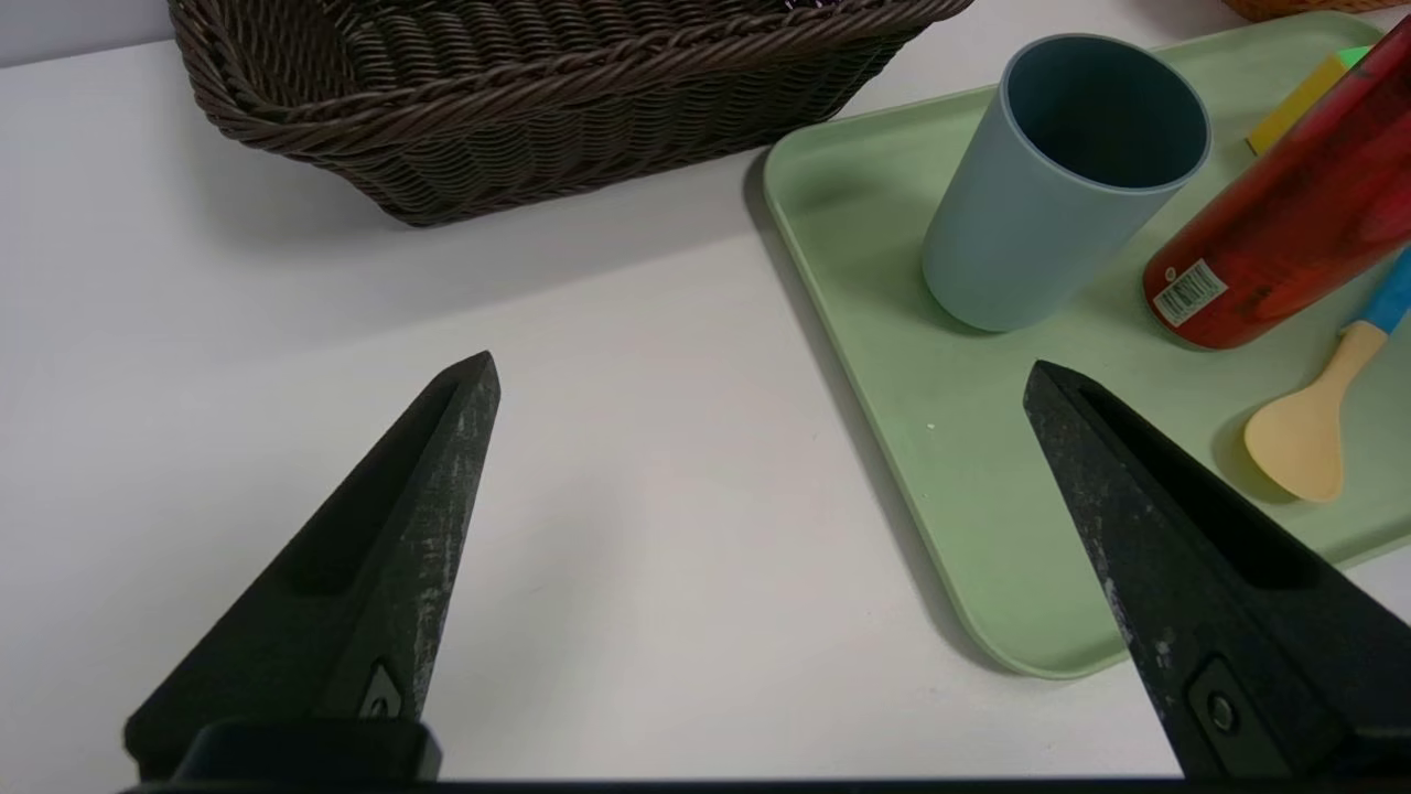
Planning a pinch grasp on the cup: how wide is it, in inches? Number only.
2.7

